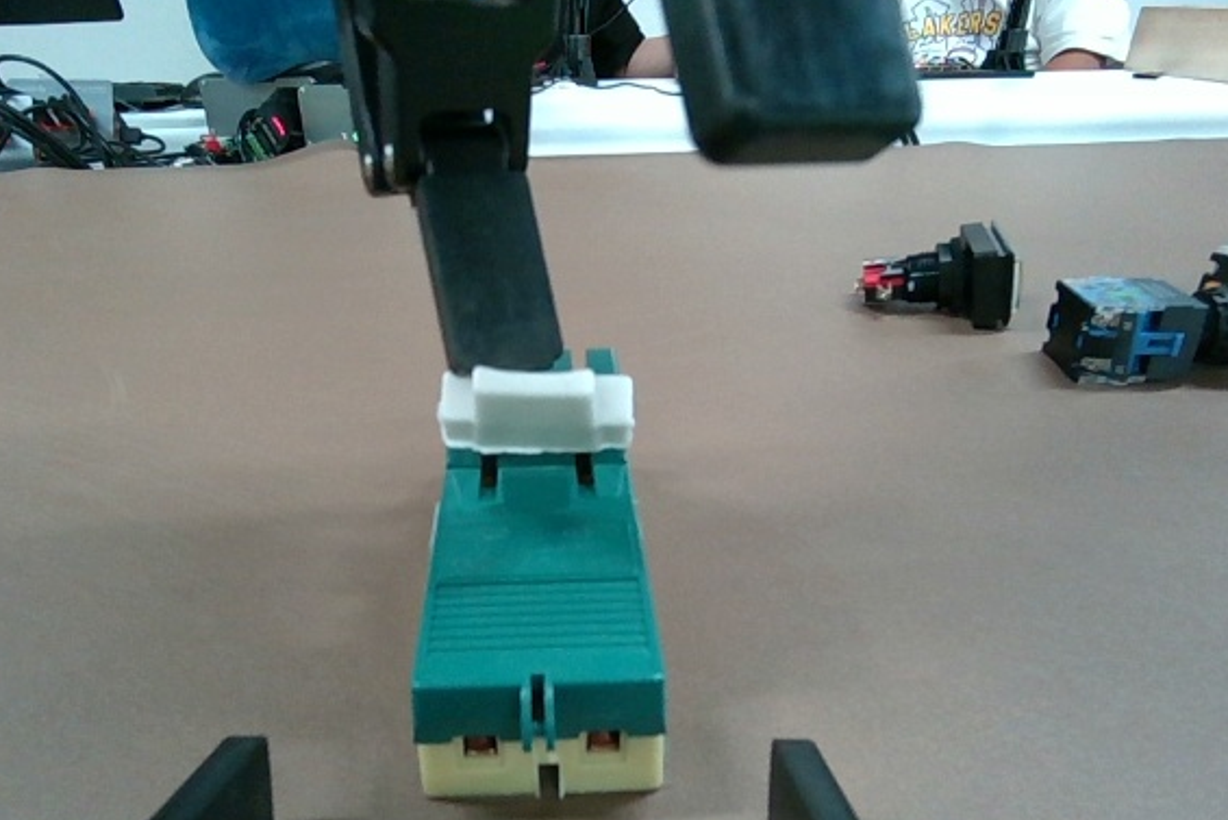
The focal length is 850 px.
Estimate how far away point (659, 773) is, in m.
0.153
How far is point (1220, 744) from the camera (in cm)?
16.4
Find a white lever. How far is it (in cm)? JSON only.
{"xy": [533, 405], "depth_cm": 18.5}
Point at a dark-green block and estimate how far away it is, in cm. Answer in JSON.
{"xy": [533, 612], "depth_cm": 15.6}
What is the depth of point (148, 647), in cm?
19.2
